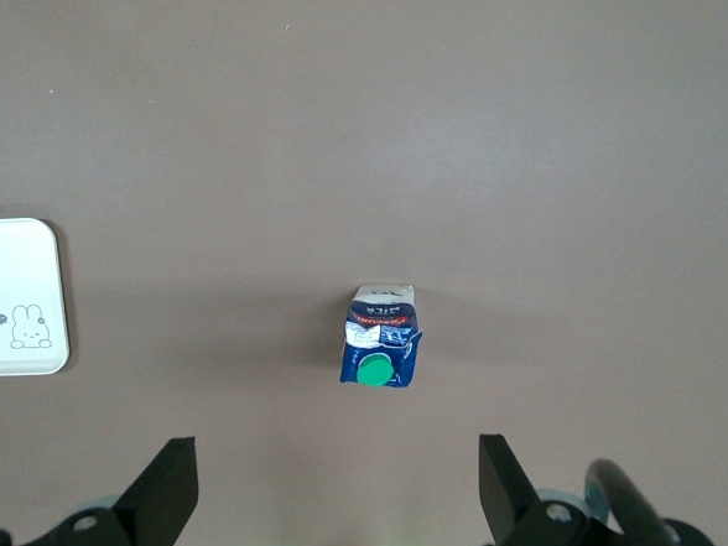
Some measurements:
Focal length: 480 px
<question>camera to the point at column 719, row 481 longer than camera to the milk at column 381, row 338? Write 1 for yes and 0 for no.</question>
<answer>1</answer>
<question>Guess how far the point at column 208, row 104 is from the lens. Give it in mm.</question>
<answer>About 623 mm from the camera.</answer>
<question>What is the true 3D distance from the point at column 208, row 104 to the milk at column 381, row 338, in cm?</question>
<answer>Somewhere around 39.7 cm.</answer>
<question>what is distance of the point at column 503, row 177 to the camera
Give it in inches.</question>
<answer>Roughly 24.3 in from the viewpoint.</answer>
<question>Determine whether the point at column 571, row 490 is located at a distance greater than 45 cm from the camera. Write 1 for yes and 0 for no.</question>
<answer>1</answer>
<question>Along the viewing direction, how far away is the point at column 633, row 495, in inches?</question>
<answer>Depth: 11.9 in.</answer>
